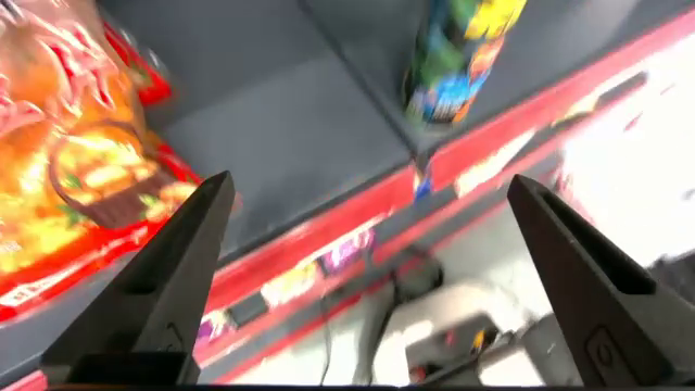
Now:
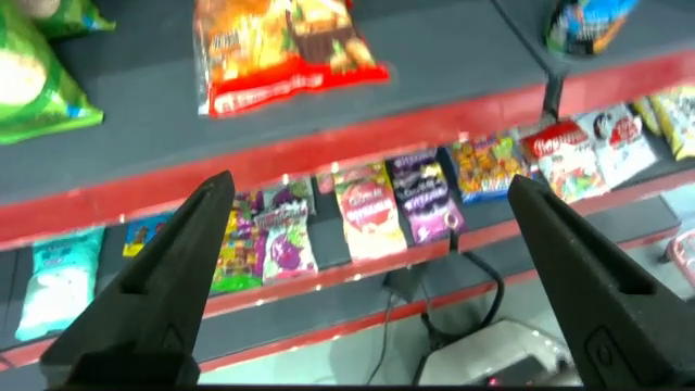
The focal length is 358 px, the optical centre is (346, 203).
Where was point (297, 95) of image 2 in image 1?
[118, 254]
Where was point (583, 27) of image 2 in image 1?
[438, 106]
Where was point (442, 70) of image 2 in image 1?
[294, 173]
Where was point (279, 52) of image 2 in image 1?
[67, 229]
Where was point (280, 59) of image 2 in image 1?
[72, 235]
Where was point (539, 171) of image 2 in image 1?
hidden
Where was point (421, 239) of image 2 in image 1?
[335, 267]
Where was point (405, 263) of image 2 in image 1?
[326, 289]
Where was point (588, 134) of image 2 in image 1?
hidden
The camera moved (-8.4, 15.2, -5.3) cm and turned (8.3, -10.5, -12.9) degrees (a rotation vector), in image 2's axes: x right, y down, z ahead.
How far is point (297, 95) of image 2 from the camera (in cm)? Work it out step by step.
In image 1: (118, 254)
Lens distortion: small
With the camera's turn undone = (118, 254) rotated by (-8.3, 10.5, 12.9) degrees = (187, 259)
Disparity in y = 259 − 95 = 164 px
Pixels from centre = 259 − 203 = 56 px
Depth = (focal length × move down − pixels from centre × move ahead) ÷ disparity = (358 × 15.2 − 56 × (-5.3)) ÷ 164 = (5441.6 − (-296.8)) ÷ 164 = 5738.4 ÷ 164 = 35.0 cm
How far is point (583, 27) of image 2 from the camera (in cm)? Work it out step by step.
In image 1: (438, 106)
Lens distortion: small
With the camera's turn undone = (438, 106) rotated by (-8.3, 10.5, 12.9) degrees = (523, 186)
Disparity in y = 186 − 27 = 159 px
Pixels from centre = 186 − 203 = -17 px
Depth = (focal length × move down − pixels from centre × move ahead) ÷ disparity = (358 × 15.2 − (-17) × (-5.3)) ÷ 159 = (5441.6 − 90.1) ÷ 159 = 5351.5 ÷ 159 = 33.7 cm
